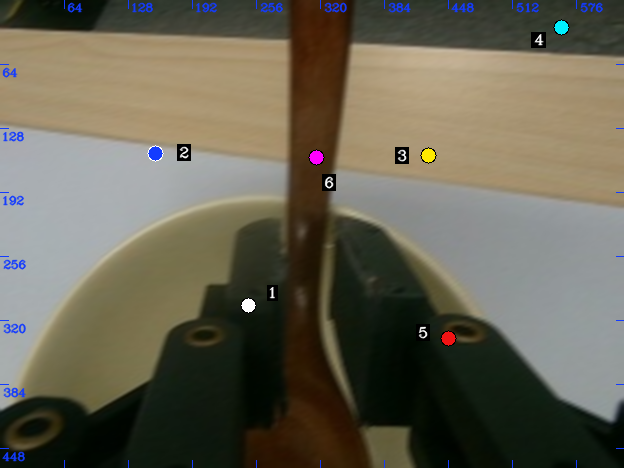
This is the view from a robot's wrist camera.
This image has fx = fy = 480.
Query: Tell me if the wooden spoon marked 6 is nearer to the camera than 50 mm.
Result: no
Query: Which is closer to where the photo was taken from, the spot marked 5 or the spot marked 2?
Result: the spot marked 5
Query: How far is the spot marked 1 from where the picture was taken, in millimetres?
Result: 74 mm
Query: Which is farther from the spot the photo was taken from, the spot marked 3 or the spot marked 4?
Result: the spot marked 4
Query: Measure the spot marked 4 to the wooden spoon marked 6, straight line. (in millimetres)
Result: 1140 mm
